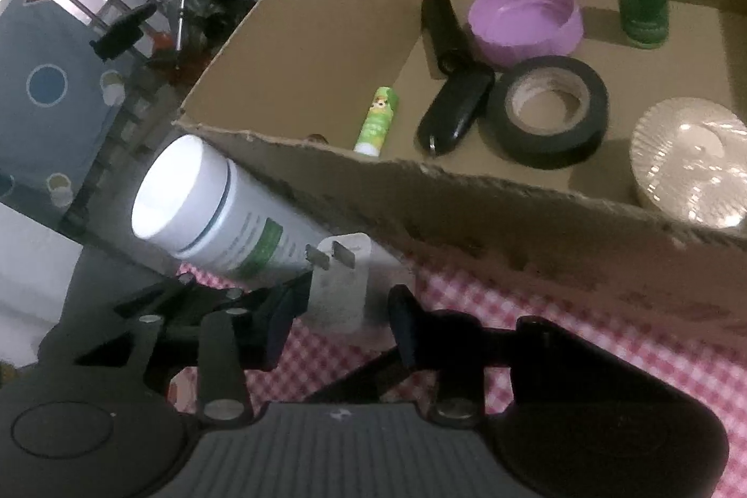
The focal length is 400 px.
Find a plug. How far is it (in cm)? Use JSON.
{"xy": [354, 274], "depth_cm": 13.9}
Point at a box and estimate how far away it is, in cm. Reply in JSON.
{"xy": [336, 31], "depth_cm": 22.6}
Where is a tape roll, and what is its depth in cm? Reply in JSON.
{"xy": [562, 144], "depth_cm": 16.8}
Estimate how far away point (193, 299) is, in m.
0.166
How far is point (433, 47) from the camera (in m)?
0.247
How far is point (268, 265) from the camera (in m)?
0.180
